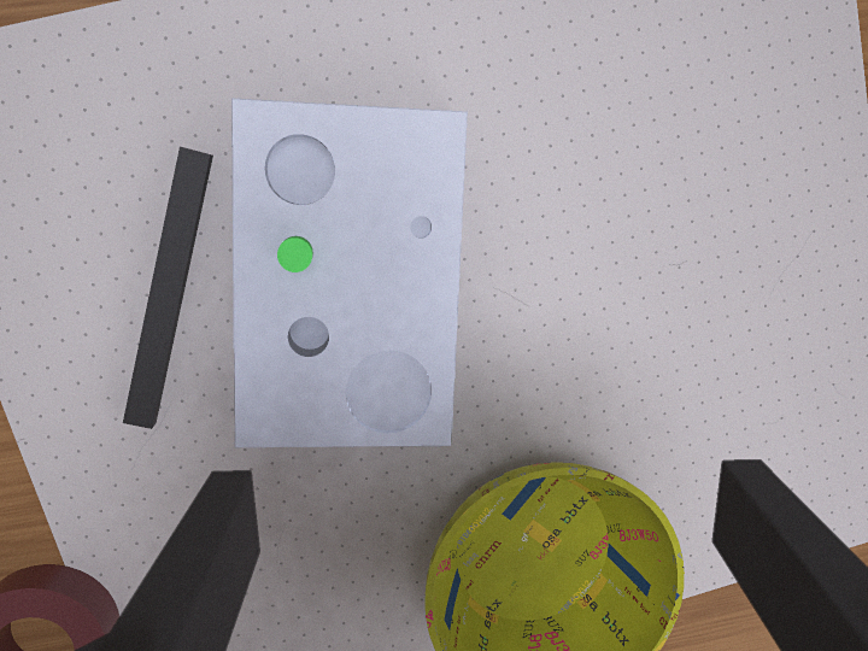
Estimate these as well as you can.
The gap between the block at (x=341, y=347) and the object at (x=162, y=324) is 0.010 metres.
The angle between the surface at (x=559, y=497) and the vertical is 90 deg.
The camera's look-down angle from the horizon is 77 deg.
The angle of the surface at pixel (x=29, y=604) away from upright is 90 deg.
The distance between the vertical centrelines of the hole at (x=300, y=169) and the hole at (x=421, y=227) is 0.050 metres.
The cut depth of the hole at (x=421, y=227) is 0.004 metres.
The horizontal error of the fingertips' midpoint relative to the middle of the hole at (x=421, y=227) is 0.041 metres.
